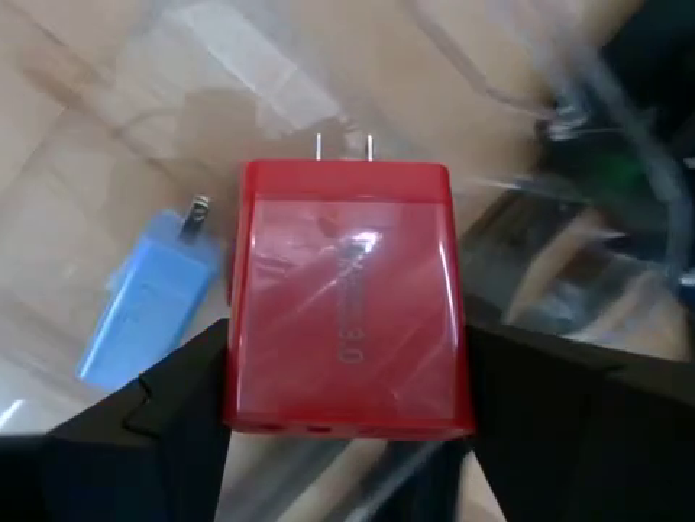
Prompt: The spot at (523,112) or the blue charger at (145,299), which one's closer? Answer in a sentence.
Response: Looking at the blue charger at (145,299) and the spot at (523,112), the camera sits closer to the blue charger at (145,299).

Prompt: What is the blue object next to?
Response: The blue object is next to the red charger.

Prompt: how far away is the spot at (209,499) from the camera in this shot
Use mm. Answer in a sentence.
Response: The distance from the camera to the spot at (209,499) is 79 mm.

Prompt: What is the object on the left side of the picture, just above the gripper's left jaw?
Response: It is a light blue plug-in charger.

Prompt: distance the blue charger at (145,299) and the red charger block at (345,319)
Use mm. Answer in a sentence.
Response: The direct distance between the blue charger at (145,299) and the red charger block at (345,319) works out to 89 mm.

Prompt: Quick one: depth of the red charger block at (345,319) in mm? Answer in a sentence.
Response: The red charger block at (345,319) sits 89 mm from the camera.

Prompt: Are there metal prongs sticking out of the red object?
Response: Yes, two metal prongs stick out of its top edge.

